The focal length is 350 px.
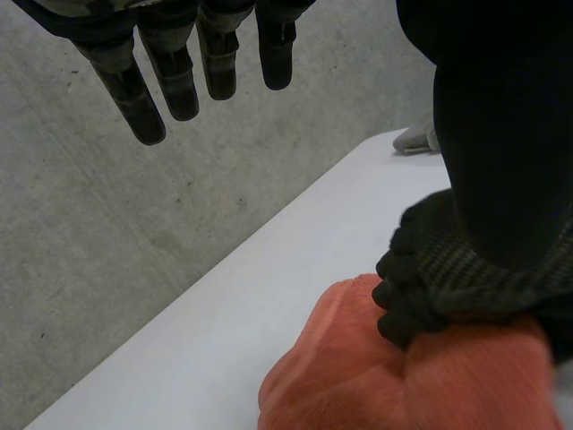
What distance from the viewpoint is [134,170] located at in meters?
0.64

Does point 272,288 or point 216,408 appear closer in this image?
point 216,408

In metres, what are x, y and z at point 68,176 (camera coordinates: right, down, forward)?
(-0.361, -0.069, 0.576)

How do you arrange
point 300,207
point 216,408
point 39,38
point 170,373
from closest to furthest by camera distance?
point 216,408 < point 170,373 < point 39,38 < point 300,207

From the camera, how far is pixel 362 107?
97.8 centimetres

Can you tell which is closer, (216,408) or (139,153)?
(216,408)

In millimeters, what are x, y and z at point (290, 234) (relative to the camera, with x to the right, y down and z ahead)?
(6, 31, 666)

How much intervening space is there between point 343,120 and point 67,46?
0.63 m

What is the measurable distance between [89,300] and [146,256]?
0.12 meters

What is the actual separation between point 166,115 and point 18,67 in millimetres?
229

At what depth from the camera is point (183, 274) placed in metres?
0.69

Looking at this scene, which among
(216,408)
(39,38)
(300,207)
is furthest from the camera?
(300,207)

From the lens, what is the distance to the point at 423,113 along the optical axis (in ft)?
3.77

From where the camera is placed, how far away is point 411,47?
1102mm

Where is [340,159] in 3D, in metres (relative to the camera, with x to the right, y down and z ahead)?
(0.141, -0.157, 0.933)

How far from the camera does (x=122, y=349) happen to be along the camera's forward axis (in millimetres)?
607

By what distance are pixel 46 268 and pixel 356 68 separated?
33.87 inches

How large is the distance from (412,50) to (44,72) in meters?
1.00

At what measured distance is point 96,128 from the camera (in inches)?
23.54

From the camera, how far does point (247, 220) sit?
77.3 cm

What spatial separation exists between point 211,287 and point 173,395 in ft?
0.78

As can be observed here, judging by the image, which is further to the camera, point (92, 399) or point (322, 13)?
point (322, 13)

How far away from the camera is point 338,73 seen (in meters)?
0.92
